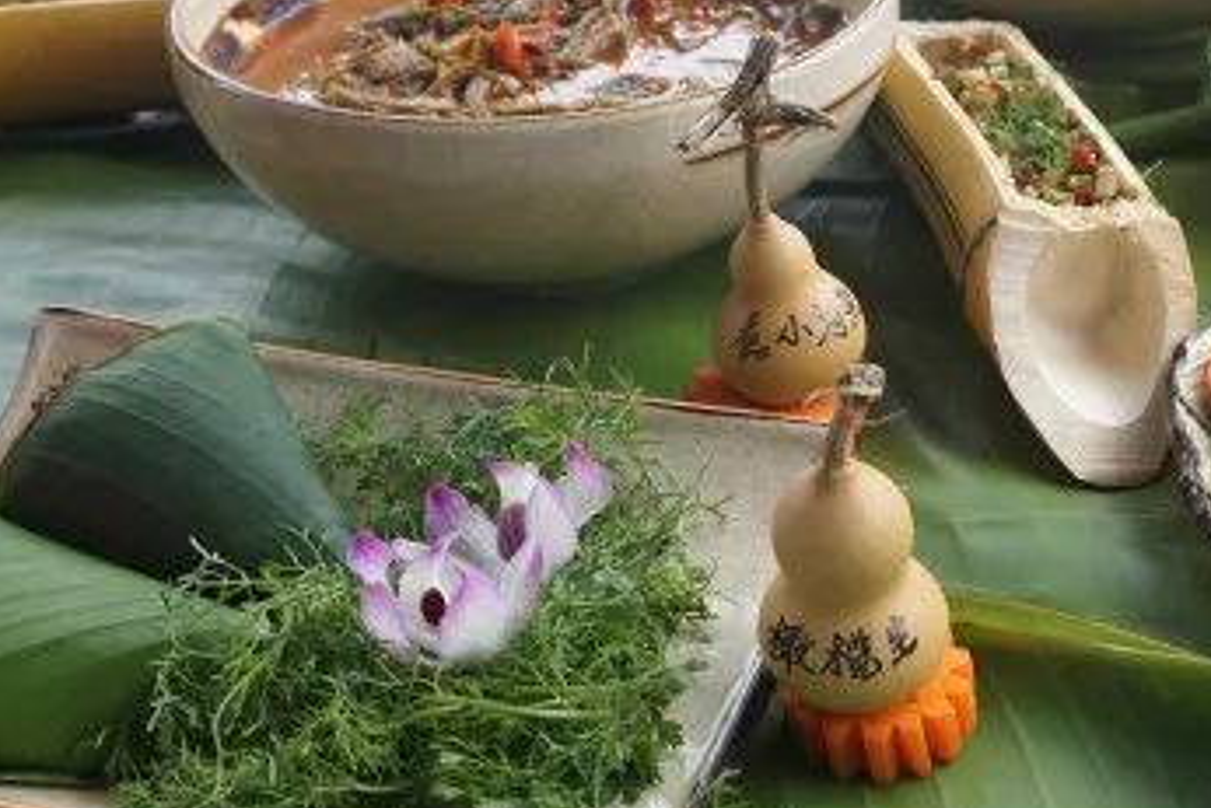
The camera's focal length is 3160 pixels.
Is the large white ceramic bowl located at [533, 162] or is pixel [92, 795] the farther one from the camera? the large white ceramic bowl located at [533, 162]
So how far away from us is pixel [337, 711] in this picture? approx. 0.828 m
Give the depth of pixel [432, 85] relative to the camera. approx. 1.056 m
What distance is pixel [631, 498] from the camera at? approx. 0.914 m
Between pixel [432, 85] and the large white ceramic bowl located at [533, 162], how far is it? approx. 0.086 m
